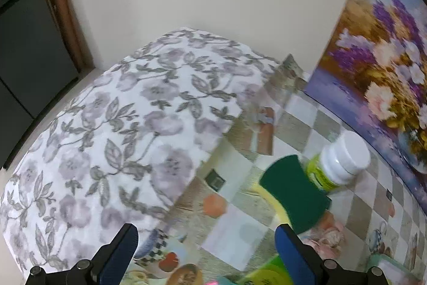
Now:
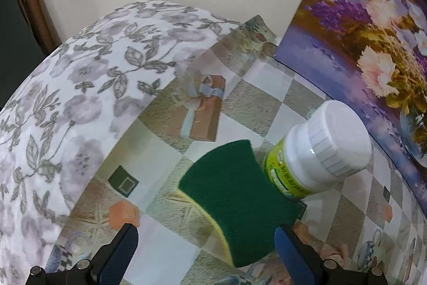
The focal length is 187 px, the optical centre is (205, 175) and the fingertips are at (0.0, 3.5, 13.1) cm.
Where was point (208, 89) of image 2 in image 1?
[264, 118]
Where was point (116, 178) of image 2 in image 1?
[210, 177]
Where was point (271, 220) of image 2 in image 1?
[313, 208]
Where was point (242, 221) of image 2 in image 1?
[297, 206]
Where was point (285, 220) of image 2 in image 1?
[319, 208]
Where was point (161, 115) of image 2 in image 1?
[237, 135]
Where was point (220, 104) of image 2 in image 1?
[272, 129]
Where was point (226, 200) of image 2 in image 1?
[287, 192]
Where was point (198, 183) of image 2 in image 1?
[270, 183]
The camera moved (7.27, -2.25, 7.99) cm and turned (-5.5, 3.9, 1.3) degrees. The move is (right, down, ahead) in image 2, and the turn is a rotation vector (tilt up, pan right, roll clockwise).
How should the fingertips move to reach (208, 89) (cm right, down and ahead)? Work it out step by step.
In image 1: (264, 118)
Lens distortion: too large to triangulate
Estimated depth ≈ 20.6 cm
Right of the camera ≈ 0.4 cm
Down from the camera ≈ -10.1 cm
Offset = (right, down, depth) − fingertips = (0.4, -10.1, 20.6) − (0.0, 3.5, 13.1) = (0.4, -13.6, 7.5) cm
Between the fingers? no
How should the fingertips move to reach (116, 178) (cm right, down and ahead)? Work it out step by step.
In image 1: (210, 177)
Lens distortion: too large to triangulate
Estimated depth ≈ 16.0 cm
Right of the camera ≈ -8.2 cm
Down from the camera ≈ 0.3 cm
Offset = (right, down, depth) − fingertips = (-8.2, 0.3, 16.0) − (0.0, 3.5, 13.1) = (-8.2, -3.2, 2.9) cm
Between the fingers? no
